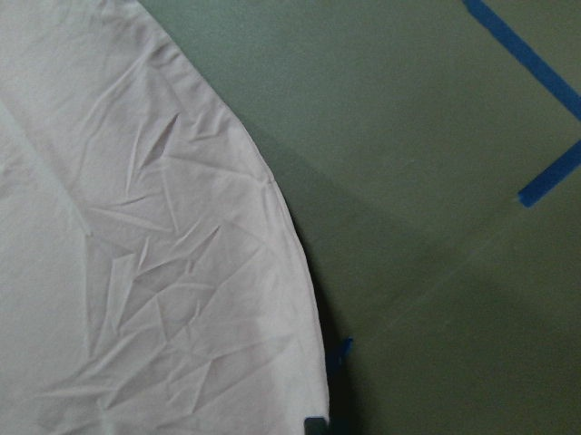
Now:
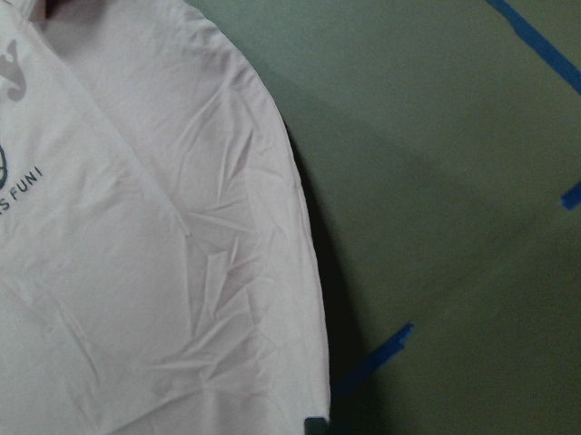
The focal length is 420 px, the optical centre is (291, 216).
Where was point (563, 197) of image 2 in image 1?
[520, 192]
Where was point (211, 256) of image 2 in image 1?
[115, 260]
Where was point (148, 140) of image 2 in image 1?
[46, 121]
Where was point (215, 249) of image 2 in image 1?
[121, 251]
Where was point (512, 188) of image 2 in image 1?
[463, 181]
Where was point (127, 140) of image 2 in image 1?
[21, 122]
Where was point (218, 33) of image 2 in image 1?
[135, 2]
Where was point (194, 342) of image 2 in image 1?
[92, 364]
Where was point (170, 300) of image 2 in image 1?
[64, 313]
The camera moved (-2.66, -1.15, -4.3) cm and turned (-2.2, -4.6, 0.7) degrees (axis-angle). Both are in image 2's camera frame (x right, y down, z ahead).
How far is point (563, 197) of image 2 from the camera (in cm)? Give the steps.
Same point in image 1: (520, 192)
Lens distortion: small
With the camera's turn undone = (520, 192) rotated by (2.2, 4.6, -0.7) degrees = (566, 171)
Parallax in y = 171 - 197 = -26 px
Pixels from centre = 171 - 216 = -45 px
Depth = (focal length · move down - pixels from centre · move ahead) / parallax = (420 · (-1.15) - (-45) · (-4.3)) / (-26) = (-483 - 193.5) / (-26) = -676.5 / (-26) = 26.0 cm
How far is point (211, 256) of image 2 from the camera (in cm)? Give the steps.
Same point in image 1: (115, 260)
Lens distortion: small
With the camera's turn undone = (115, 260) rotated by (2.2, 4.6, -0.7) degrees = (154, 245)
Parallax in x = 154 - 211 = -57 px
Pixels from centre = 154 - 291 = -137 px
Depth = (focal length · move right - pixels from centre · move ahead) / parallax = (420 · (-2.66) - (-137) · (-4.3)) / (-57) = (-1117.2 - 589.1) / (-57) = -1706.3 / (-57) = 29.9 cm
